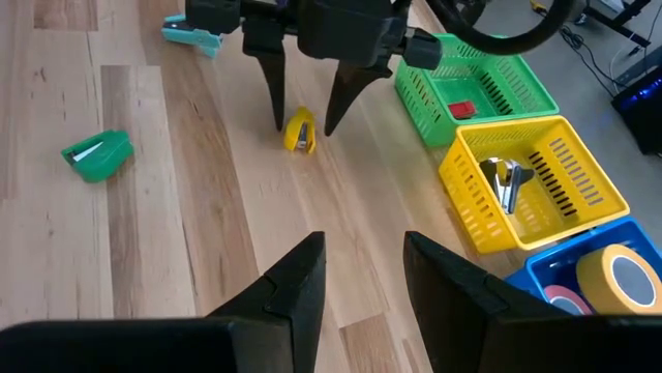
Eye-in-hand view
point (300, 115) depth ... 290 mm.
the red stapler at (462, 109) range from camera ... 353 mm.
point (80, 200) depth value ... 220 mm.
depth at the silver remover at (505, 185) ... 323 mm.
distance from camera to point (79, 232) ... 211 mm.
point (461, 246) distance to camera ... 298 mm.
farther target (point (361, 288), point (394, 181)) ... Point (394, 181).
